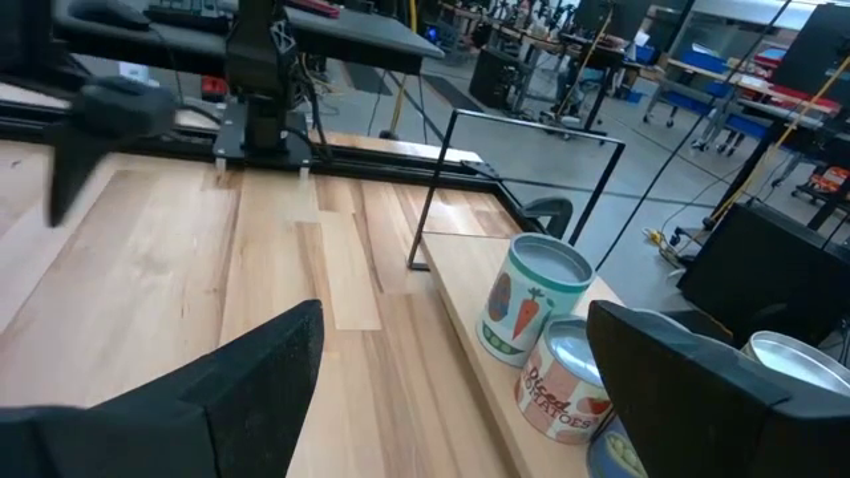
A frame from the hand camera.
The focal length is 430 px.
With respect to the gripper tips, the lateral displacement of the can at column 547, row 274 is 8 cm to the right.
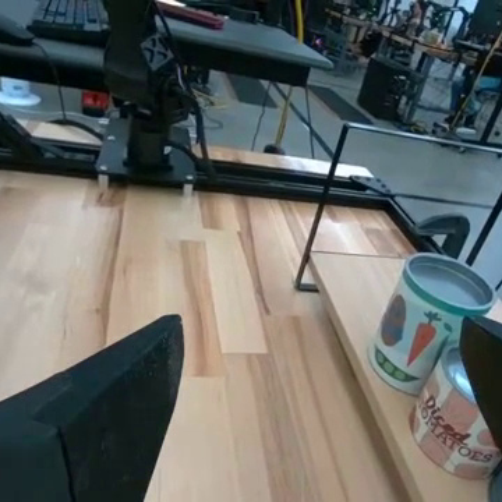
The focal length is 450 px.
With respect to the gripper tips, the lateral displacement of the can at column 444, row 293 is 10 cm to the right.
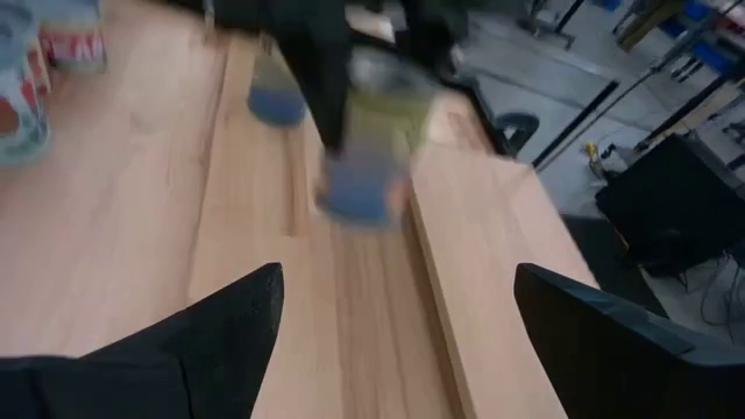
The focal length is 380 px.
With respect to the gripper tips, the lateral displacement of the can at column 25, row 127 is 26 cm to the left.
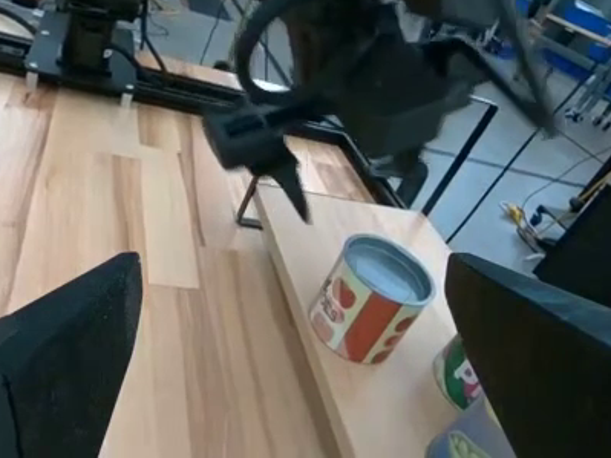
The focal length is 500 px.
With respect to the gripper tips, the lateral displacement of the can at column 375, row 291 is 6 cm to the right.
